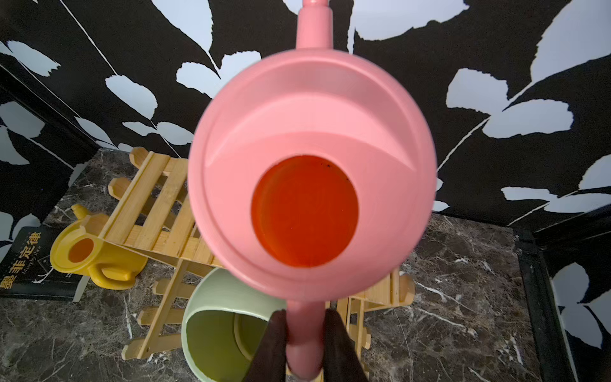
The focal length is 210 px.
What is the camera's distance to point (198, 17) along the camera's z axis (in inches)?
10.86

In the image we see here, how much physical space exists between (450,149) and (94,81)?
0.673 meters

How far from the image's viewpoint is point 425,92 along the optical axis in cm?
28.5

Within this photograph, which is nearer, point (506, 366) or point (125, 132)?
point (506, 366)

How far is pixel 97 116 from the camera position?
0.519 m

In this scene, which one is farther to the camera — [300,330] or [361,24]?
[361,24]

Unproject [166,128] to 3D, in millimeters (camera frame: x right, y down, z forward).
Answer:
(-314, -146, 492)

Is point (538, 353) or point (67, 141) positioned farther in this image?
point (67, 141)

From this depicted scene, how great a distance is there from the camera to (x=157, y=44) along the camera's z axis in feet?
1.057

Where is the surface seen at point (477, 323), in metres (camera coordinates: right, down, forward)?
(0.328, 0.221, 0.400)

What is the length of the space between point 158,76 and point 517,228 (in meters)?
0.799

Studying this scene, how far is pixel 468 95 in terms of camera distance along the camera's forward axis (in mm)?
275

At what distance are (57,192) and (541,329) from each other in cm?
116.5

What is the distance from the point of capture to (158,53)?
33.6 cm

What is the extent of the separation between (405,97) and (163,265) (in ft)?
1.845

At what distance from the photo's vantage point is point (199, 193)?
0.069 metres

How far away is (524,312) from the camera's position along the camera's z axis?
40.3 cm
